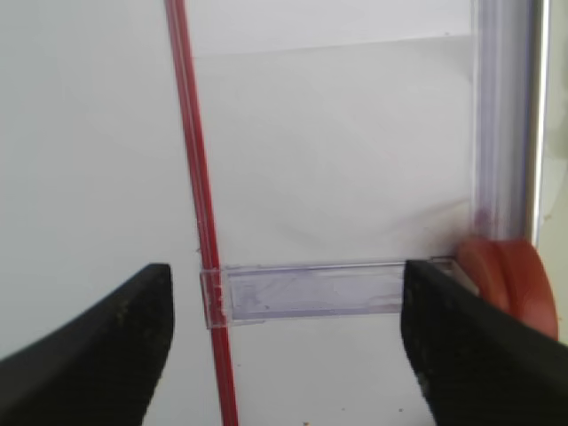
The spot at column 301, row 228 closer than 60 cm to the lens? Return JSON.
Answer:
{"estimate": true}
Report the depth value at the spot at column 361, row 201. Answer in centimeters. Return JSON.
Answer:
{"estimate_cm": 25.7}
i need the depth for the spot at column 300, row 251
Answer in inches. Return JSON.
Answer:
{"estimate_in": 10.5}
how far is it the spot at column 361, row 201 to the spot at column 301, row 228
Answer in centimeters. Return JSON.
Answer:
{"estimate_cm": 4.0}
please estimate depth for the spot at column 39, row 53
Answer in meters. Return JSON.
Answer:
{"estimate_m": 0.241}
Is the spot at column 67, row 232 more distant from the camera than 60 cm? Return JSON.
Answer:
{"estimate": false}
